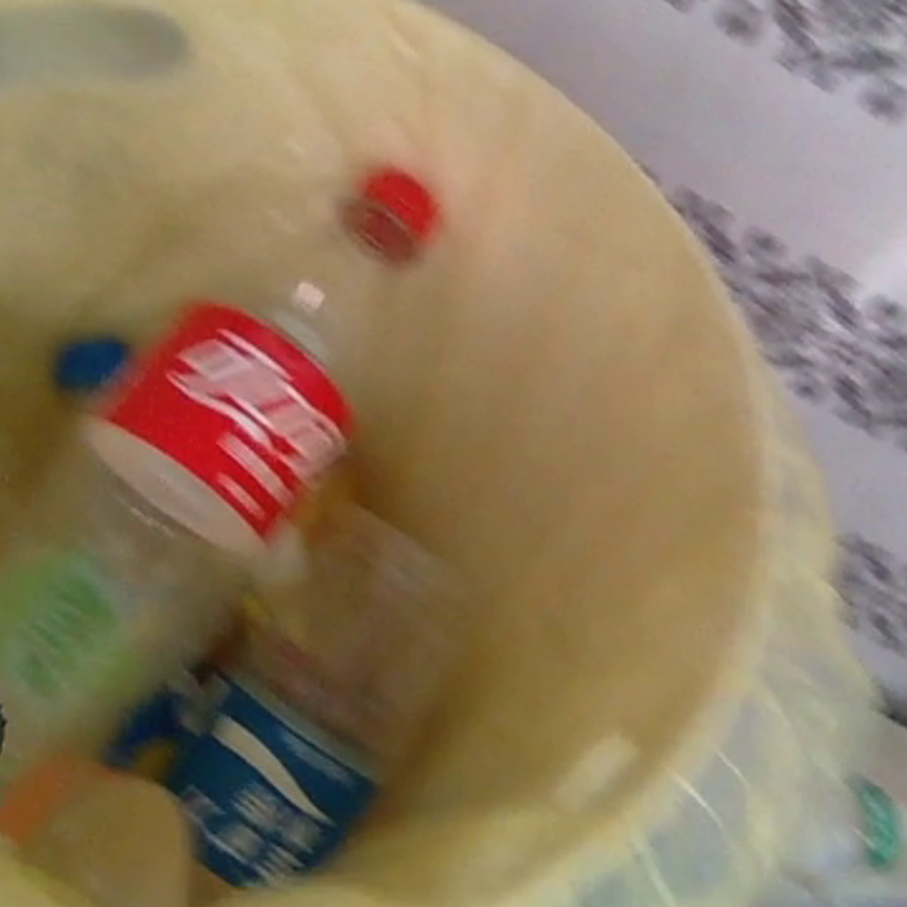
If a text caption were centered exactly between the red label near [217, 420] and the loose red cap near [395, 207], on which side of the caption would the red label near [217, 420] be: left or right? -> left
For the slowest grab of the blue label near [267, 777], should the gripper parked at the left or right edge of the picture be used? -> right
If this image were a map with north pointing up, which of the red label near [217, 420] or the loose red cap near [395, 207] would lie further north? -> the loose red cap
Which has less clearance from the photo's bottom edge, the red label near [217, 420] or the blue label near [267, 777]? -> the blue label
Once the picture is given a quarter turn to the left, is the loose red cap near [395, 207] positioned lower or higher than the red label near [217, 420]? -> higher
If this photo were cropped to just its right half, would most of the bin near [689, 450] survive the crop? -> yes
